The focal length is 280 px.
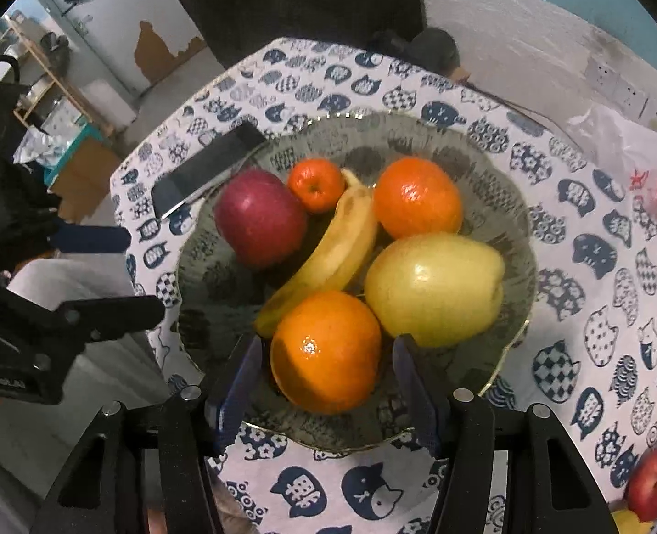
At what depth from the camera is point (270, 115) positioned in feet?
1.06

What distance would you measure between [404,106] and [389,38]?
1.814 feet

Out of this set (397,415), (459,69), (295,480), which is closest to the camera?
(397,415)

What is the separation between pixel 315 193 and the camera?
0.694 feet

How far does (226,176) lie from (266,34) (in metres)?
0.47

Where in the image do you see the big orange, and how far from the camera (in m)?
(326, 352), 0.125 m

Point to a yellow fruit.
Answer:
(626, 526)

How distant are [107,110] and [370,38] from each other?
1.74 metres

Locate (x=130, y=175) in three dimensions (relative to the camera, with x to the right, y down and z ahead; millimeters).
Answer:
(-313, -145, 351)

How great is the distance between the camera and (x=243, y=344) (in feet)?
0.35

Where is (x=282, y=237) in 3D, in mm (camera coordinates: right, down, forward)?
(-32, -20, 192)

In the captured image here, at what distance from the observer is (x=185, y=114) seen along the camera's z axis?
1.201 feet

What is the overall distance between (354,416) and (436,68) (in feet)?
2.65

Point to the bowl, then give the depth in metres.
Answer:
(213, 293), 0.222 metres

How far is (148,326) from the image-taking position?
0.373ft

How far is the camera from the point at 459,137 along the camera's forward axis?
0.18 m

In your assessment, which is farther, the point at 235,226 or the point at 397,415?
the point at 235,226

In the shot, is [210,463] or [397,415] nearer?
[397,415]

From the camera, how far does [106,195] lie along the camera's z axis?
110.3cm

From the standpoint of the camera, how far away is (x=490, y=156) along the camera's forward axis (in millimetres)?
208
